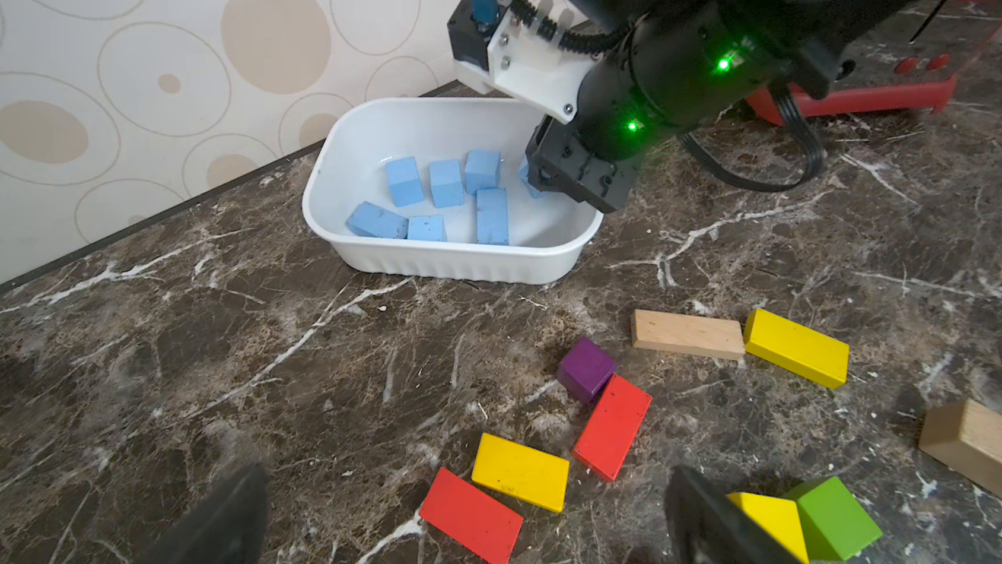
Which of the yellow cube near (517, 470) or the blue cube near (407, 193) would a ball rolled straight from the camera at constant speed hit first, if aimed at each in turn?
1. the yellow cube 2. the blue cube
1

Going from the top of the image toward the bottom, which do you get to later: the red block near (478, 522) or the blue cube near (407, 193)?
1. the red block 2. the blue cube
1

